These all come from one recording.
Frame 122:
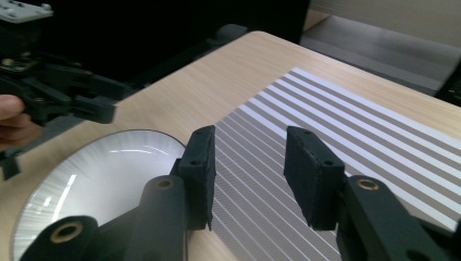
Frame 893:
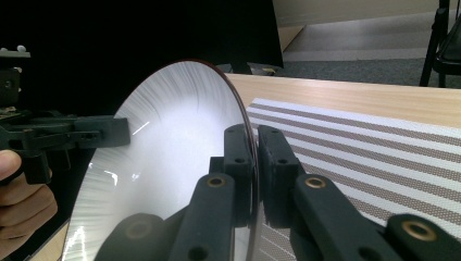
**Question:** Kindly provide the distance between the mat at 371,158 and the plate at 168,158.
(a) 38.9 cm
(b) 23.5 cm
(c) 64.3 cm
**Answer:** (b) 23.5 cm

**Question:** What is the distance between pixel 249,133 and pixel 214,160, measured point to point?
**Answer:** 2.1 cm

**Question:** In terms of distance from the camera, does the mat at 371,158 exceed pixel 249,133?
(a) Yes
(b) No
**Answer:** (a) Yes

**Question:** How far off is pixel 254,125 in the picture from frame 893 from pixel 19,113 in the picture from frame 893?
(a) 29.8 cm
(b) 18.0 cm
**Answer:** (a) 29.8 cm

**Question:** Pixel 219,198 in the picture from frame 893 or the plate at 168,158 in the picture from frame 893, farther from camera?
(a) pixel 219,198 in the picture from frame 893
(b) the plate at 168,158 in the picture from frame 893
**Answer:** (b) the plate at 168,158 in the picture from frame 893

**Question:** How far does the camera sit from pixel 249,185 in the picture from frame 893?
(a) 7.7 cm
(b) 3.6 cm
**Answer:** (a) 7.7 cm

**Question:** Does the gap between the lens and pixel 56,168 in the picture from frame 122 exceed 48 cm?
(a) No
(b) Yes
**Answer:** (a) No

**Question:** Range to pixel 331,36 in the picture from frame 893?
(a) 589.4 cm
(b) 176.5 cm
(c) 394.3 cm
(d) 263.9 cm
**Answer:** (b) 176.5 cm

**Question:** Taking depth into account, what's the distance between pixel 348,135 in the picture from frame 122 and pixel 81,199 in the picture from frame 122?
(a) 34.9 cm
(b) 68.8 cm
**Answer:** (a) 34.9 cm

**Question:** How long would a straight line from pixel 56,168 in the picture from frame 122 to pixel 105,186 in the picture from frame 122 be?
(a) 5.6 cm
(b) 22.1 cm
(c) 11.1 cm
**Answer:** (a) 5.6 cm

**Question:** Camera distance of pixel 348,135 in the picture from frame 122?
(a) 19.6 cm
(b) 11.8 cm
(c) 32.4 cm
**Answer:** (c) 32.4 cm

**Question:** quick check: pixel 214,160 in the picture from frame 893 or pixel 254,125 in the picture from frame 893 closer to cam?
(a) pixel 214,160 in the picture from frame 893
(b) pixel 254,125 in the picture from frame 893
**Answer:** (a) pixel 214,160 in the picture from frame 893

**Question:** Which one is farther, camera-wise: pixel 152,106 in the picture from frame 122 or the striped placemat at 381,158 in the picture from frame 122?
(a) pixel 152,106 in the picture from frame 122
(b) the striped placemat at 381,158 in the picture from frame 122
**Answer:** (a) pixel 152,106 in the picture from frame 122

